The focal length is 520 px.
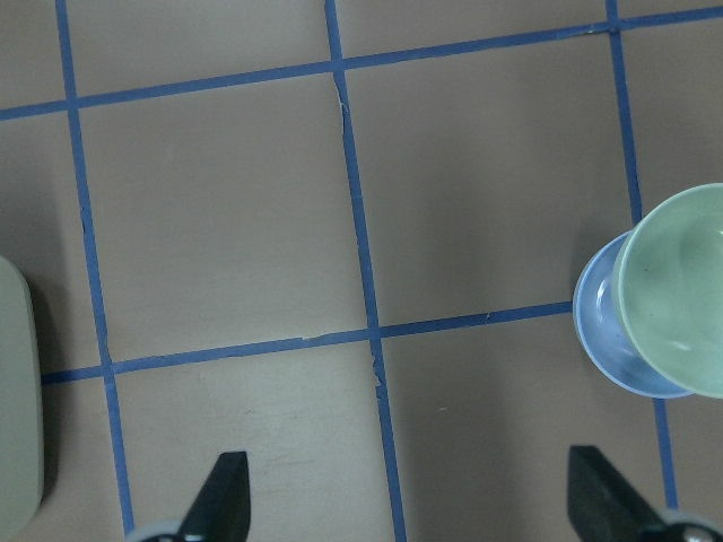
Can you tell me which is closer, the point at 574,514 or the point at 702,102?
the point at 574,514

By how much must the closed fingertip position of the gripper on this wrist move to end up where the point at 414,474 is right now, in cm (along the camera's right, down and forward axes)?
(3.2, 12.2, 30.7)

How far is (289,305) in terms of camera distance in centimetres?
46.9

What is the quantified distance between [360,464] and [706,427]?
0.31 meters

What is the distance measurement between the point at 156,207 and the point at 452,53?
298mm

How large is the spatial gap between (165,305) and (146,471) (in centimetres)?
15.1

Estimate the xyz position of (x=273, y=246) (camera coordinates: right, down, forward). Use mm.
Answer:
(-81, -24, 469)

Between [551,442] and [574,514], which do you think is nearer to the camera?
[574,514]

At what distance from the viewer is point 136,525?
473mm

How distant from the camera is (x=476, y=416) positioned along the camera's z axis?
1.527ft

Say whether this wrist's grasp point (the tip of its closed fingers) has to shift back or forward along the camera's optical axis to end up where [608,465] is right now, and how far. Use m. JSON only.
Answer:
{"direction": "back", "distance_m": 0.030}

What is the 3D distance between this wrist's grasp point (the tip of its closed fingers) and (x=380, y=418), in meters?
0.32

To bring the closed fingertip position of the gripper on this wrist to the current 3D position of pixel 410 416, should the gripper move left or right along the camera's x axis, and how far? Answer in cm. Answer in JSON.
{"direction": "right", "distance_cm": 2.9}

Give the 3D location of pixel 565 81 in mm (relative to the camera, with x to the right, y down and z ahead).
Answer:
(177, -169, 462)

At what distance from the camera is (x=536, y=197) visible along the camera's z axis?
0.46m

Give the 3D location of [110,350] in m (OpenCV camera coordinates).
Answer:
(-0.230, 0.070, 0.473)

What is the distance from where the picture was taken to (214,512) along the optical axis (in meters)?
0.12

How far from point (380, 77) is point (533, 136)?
0.478ft

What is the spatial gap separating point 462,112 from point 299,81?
14.7 cm

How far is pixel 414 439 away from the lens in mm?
467

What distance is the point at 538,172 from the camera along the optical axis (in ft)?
1.52

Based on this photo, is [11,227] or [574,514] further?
[11,227]

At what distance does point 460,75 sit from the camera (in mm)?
465

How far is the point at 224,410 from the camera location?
18.52 inches

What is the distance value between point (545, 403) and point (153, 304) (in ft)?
1.18
